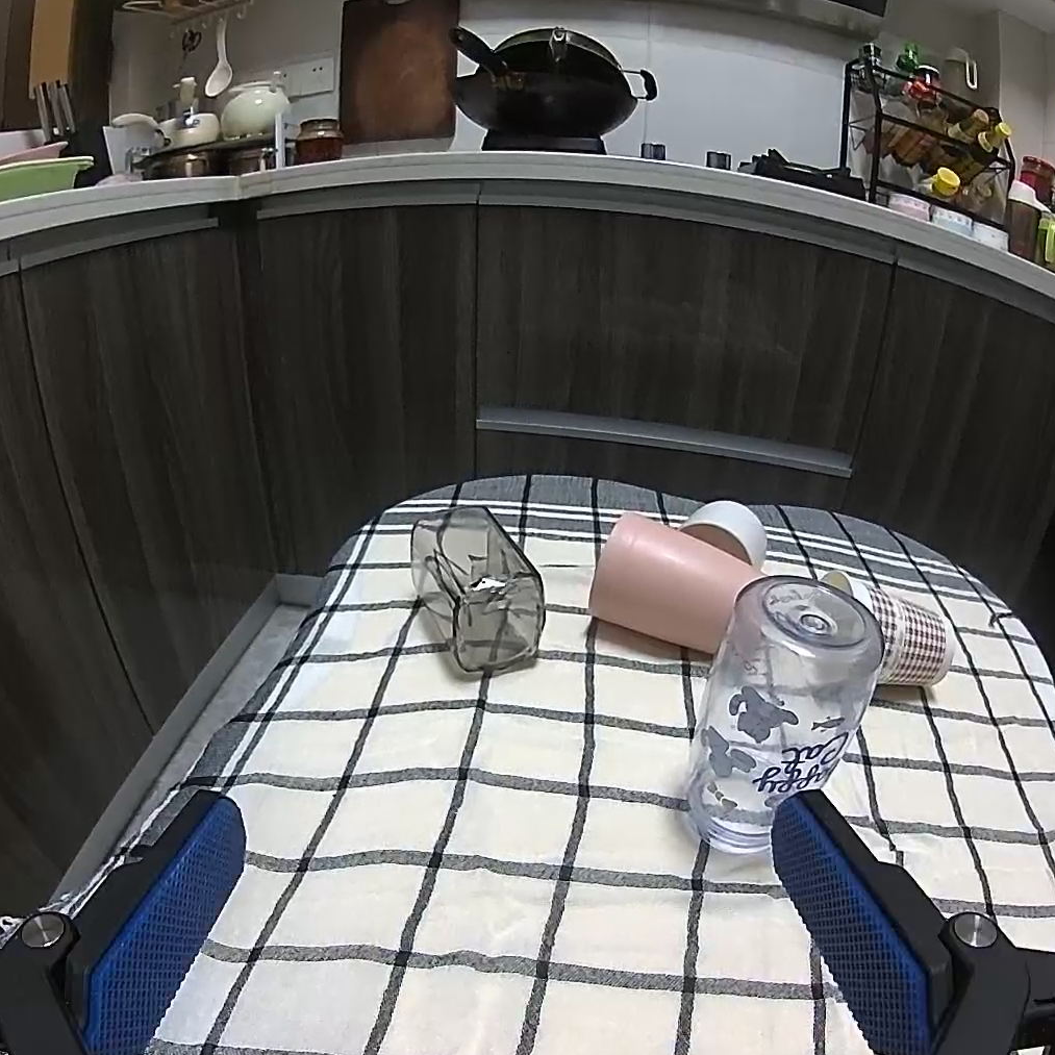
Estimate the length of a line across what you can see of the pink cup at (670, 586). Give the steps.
Real span ≈ 6.8 cm
Endpoints: (651, 635), (691, 536)
Apparent span = √((691 − 651)² + (635 − 536)²) = 107 px
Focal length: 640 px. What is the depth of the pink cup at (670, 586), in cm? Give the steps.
Depth = focal length × real span / apparent span = 640 × 6.8 / 107 = 40.7 cm
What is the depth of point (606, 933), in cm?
24.8
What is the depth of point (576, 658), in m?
0.40
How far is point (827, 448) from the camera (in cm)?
87.6
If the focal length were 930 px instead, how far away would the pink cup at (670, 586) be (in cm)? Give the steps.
Depth = focal length × real span / apparent span = 930 × 6.8 / 107 = 59.1 cm
